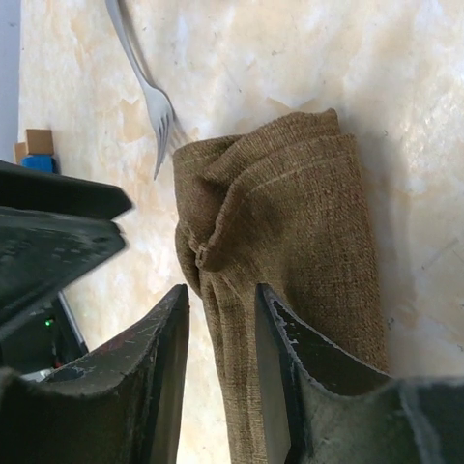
The silver fork within 9.2 centimeters of the fingers' ends?
no
